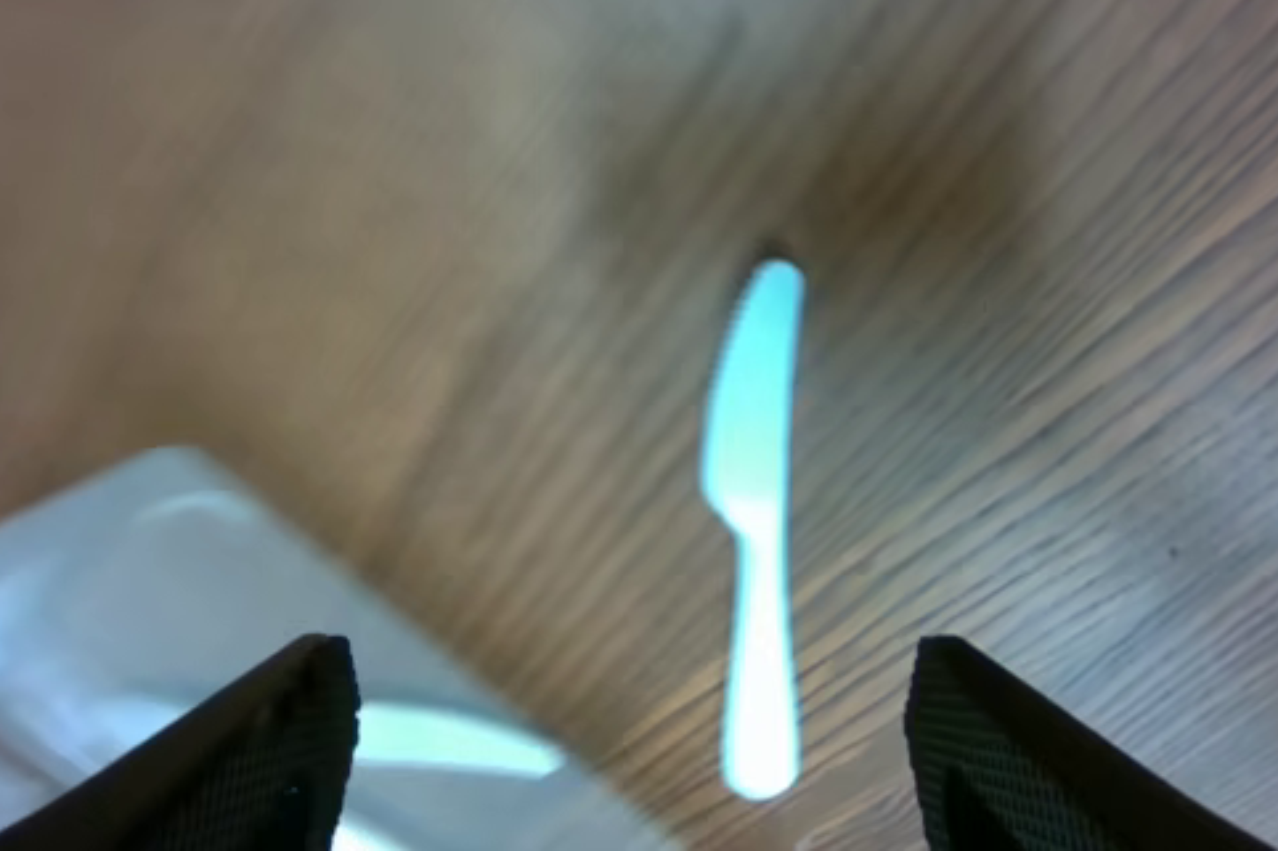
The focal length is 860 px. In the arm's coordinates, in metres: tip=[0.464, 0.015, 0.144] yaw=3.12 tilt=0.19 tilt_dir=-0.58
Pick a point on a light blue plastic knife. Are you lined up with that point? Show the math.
Light blue plastic knife: pixel (756, 520)
Going straight down, the gripper lands at: (706, 321)
Error right in the image ≈ 0.017 m
Error up in the image ≈ -0.060 m
Image right, in the arm's axes = (cos(yaw), sin(yaw)) = (cos(3.12), sin(3.12)) = (-1.000, 0.022)
Image up, in the arm's axes = (-sin(yaw), cos(yaw)) = (-0.022, -1.000)
Move = error right × image right + error up × image up = 0.017 × (-1.000, 0.022) + (-0.060) × (-0.022, -1.000) = (-0.016, 0.060) m
New position = tip + move = (0.464, 0.015) + (-0.016, 0.060) = (0.448, 0.075) m
Distance to move = √((-0.016)² + 0.060²) = 0.062 m
Lined up (within 0.02 m)? 0.062 ≥ 0.02, so no
